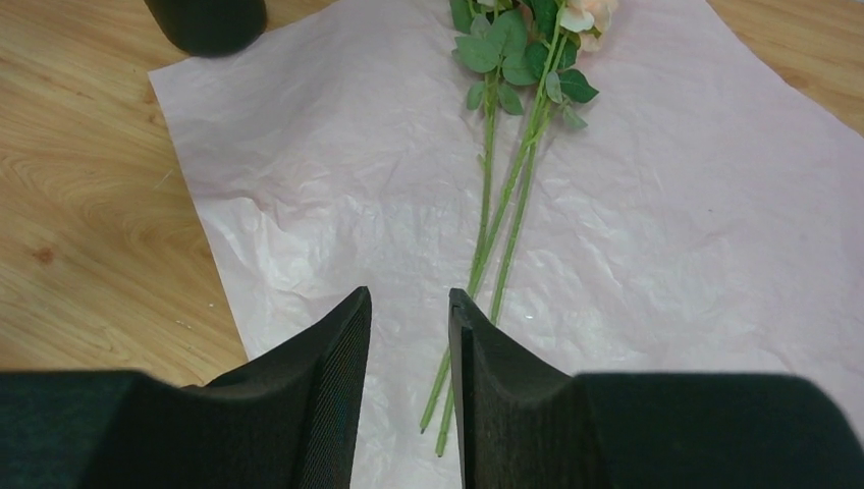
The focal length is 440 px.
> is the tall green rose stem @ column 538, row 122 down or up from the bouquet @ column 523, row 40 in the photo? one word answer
down
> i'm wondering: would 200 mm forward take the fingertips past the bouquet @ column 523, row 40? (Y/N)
N
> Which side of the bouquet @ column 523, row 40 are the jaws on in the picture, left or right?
left
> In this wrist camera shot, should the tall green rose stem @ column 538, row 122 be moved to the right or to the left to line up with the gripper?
left
